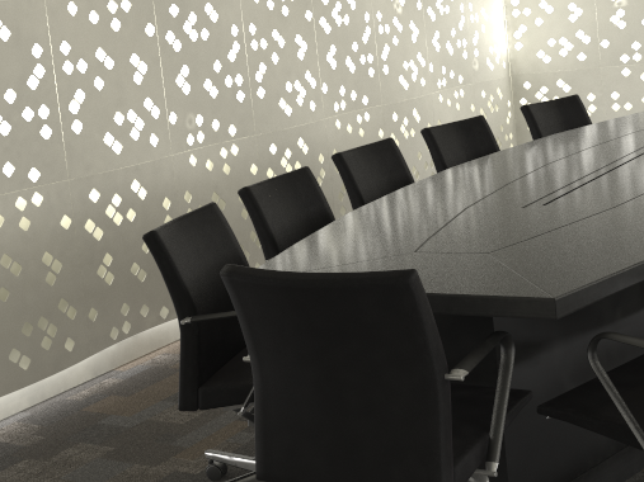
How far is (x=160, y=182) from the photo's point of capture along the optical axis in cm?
440

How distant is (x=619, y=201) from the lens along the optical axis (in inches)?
118

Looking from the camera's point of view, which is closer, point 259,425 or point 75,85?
point 259,425

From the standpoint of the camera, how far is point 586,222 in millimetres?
2748

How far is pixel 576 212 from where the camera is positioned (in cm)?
289

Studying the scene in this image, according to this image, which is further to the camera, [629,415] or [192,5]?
[192,5]

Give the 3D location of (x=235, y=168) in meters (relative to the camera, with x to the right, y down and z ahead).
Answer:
(-0.37, -0.32, 4.86)

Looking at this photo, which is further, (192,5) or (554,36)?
(554,36)

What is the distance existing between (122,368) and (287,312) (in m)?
2.31

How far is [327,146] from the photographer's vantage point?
5.48 meters

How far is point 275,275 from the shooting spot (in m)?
2.09

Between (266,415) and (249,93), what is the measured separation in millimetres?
2855

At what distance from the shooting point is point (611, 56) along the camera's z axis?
7086 millimetres

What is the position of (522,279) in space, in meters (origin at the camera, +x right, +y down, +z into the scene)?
(0.39, 0.07, 2.25)

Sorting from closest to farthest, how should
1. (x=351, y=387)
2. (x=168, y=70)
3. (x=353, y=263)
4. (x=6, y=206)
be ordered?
(x=351, y=387)
(x=353, y=263)
(x=6, y=206)
(x=168, y=70)

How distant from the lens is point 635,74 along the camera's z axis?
705 centimetres

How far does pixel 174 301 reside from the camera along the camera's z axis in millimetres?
2688

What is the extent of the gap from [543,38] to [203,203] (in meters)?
3.43

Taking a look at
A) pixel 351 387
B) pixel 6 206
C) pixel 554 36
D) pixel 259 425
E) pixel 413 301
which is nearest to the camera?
pixel 413 301

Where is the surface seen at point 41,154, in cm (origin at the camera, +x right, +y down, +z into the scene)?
(-98, -30, 387)

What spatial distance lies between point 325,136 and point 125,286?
159cm

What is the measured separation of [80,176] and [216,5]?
110cm

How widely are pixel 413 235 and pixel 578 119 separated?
2664mm
